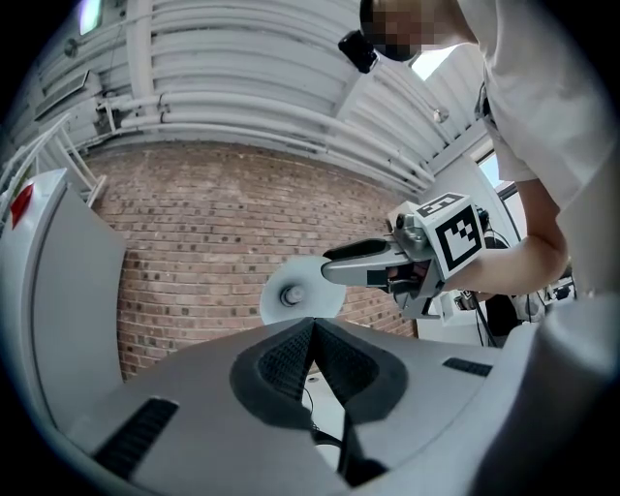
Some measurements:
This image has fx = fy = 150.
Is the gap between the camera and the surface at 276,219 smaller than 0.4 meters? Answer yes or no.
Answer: no
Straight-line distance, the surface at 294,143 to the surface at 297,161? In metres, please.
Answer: Measured point to point, the surface at 294,143 and the surface at 297,161 are 0.169 meters apart.
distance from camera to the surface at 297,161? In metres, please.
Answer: The depth of the surface at 297,161 is 1.308 meters.
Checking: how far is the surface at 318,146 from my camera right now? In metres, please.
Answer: The camera is separated from the surface at 318,146 by 1.258 meters.
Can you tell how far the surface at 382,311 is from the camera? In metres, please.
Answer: Measured from the camera, the surface at 382,311 is 1.045 meters away.
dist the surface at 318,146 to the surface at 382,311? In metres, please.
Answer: The direct distance between the surface at 318,146 and the surface at 382,311 works out to 1.588 meters.
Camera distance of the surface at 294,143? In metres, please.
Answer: The surface at 294,143 appears at a camera distance of 1.196 meters.
